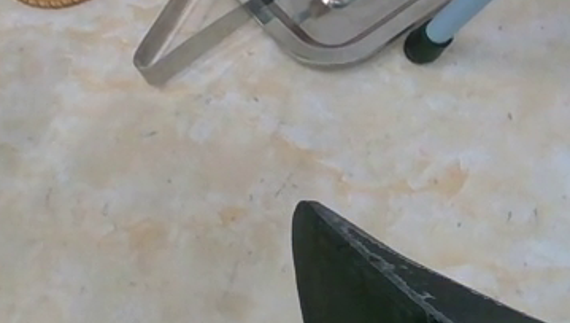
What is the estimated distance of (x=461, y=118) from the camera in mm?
384

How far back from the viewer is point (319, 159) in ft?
1.259

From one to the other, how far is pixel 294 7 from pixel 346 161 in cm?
10.7

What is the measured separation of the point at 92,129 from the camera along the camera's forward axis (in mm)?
410

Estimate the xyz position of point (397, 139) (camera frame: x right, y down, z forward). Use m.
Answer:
(0.057, -0.012, 0.383)

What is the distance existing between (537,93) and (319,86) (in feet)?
0.362

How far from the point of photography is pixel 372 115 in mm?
391

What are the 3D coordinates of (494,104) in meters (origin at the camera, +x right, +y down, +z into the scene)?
(0.106, -0.031, 0.385)

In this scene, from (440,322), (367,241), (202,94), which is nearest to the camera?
(440,322)

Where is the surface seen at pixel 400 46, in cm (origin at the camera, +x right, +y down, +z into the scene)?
(6.3, -6.5, 40.6)

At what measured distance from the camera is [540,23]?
0.402 metres

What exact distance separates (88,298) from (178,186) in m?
0.079

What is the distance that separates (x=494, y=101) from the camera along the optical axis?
15.21 inches

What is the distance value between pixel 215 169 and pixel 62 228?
95mm

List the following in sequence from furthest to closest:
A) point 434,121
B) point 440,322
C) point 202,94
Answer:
1. point 202,94
2. point 434,121
3. point 440,322

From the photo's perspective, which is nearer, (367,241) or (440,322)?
(440,322)

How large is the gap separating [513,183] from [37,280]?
0.255 meters

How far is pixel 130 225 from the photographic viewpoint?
0.380m

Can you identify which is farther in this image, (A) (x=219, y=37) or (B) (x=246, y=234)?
(A) (x=219, y=37)

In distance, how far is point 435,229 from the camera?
0.361 metres

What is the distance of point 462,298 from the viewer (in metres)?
0.101

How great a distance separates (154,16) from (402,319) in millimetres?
375
